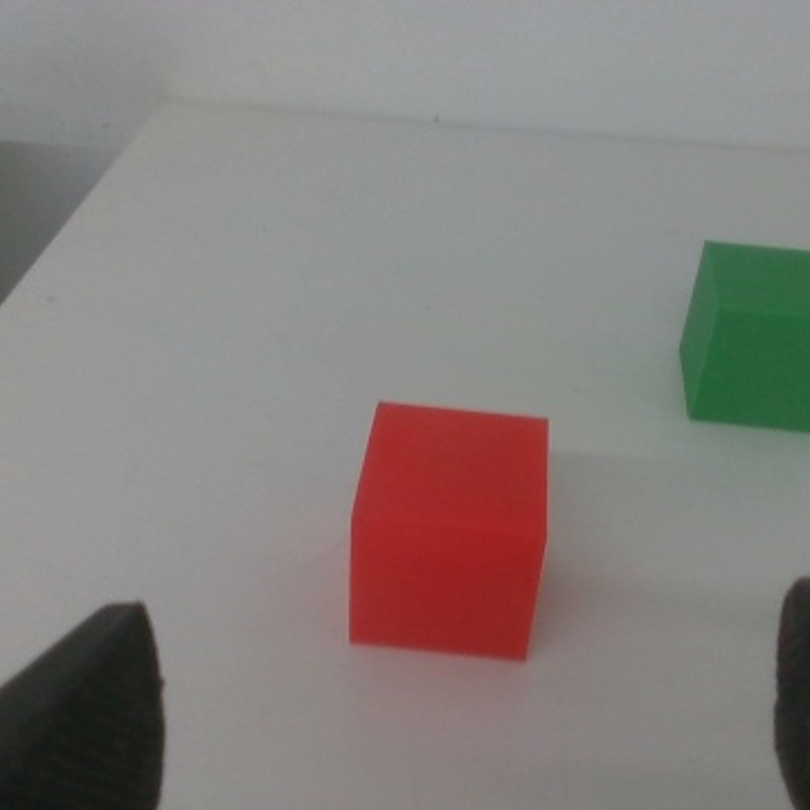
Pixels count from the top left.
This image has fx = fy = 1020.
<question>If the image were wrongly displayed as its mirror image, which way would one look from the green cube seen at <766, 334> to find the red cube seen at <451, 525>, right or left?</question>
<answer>right</answer>
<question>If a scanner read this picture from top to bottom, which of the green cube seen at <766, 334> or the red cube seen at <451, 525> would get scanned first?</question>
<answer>the green cube</answer>
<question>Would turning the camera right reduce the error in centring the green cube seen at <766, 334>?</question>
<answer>yes</answer>
